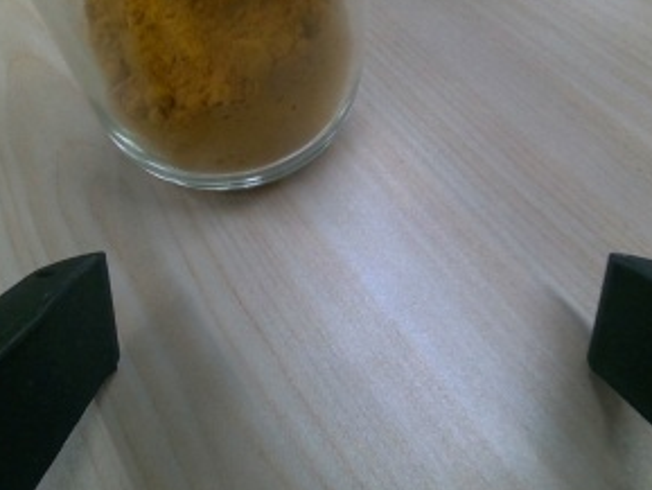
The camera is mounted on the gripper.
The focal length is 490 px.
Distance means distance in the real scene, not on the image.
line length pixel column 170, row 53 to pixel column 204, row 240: 6.0 centimeters
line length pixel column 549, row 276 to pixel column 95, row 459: 13.8 centimeters
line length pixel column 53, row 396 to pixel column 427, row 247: 11.1 centimeters
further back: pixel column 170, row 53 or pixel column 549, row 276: pixel column 549, row 276
